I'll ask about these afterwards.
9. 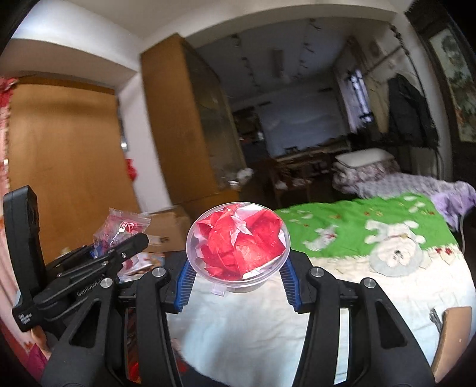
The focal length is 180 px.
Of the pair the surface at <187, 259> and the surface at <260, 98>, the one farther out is the surface at <260, 98>.
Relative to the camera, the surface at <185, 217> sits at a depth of 1187 millimetres.
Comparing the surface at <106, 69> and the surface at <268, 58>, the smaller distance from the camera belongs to the surface at <106, 69>.
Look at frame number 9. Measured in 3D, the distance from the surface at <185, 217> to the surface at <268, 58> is 2735 millimetres.
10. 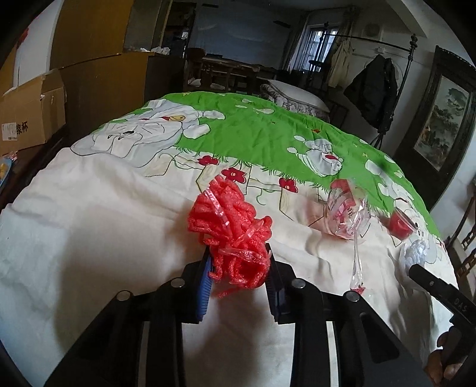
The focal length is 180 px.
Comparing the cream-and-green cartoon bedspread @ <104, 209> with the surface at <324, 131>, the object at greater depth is the surface at <324, 131>.
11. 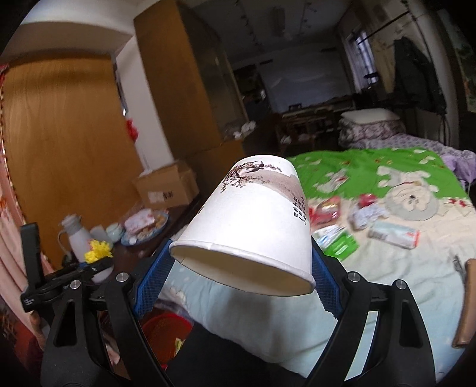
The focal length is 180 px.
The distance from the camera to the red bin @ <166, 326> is 461 millimetres.
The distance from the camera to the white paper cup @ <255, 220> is 81 millimetres.
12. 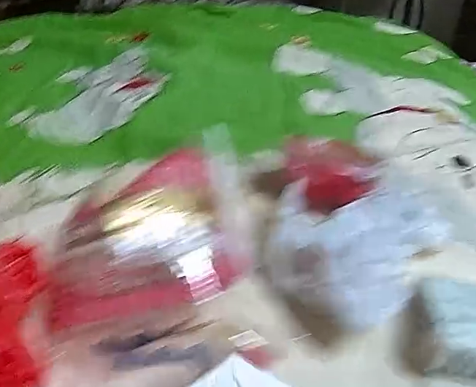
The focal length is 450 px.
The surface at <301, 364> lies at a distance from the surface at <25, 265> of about 105 millimetres.
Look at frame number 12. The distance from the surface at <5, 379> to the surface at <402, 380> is 143 millimetres.
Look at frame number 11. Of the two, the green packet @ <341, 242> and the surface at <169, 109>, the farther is the surface at <169, 109>.
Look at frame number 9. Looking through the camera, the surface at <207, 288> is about 488 millimetres away.
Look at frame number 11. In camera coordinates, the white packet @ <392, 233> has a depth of 245 millimetres.
